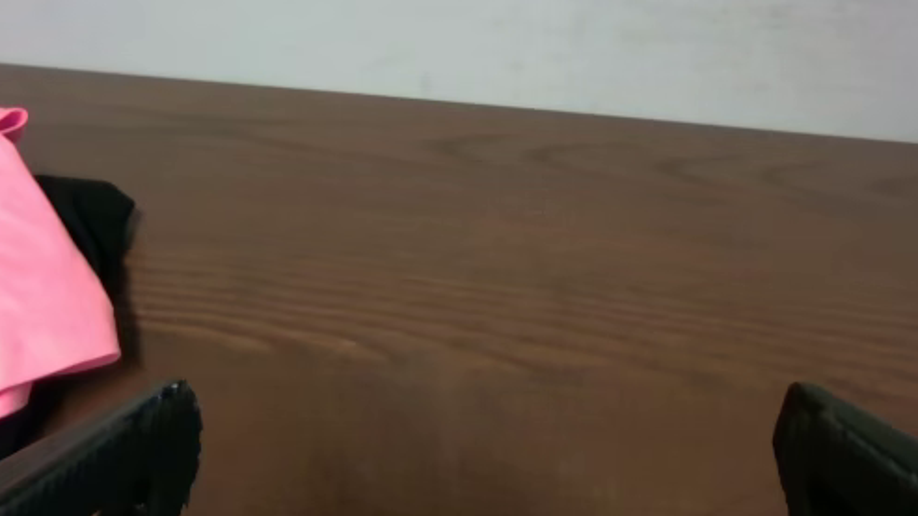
Projected onto the approach axis, the distance from the fingertips to the black cloth seen at x=95, y=209 comes to 24 centimetres.
The arm's lateral step to align the jaws with the black cloth seen at x=95, y=209 is 23 centimetres to the left.
